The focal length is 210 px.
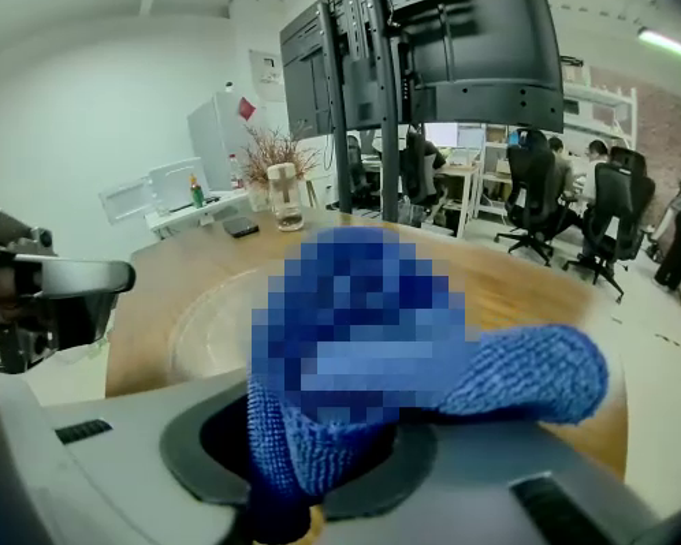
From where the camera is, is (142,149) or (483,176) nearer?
(142,149)

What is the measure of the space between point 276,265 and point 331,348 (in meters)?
0.30

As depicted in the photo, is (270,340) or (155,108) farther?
(155,108)

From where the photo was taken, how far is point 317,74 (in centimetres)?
70.2

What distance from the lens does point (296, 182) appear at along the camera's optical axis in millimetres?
451

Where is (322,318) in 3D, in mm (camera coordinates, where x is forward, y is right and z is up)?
(79, -7, -18)

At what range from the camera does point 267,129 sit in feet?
4.92

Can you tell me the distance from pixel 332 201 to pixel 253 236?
2.72m

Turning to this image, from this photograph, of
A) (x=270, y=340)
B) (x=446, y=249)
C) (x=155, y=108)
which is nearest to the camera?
(x=270, y=340)

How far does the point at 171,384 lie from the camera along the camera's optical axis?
0.508ft

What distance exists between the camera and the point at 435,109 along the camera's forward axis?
0.49 metres

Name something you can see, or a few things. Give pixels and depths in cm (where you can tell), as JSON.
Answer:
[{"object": "cloth", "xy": [327, 430]}, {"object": "pale disc", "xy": [209, 313], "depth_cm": 24.3}]

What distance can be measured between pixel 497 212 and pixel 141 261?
11.002 ft

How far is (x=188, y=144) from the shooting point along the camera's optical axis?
1376mm

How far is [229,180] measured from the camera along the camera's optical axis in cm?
139.5

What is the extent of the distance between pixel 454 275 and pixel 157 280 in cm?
54.3

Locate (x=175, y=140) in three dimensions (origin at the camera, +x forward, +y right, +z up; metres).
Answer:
(1.283, -1.429, 1.196)

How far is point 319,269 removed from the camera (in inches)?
3.74
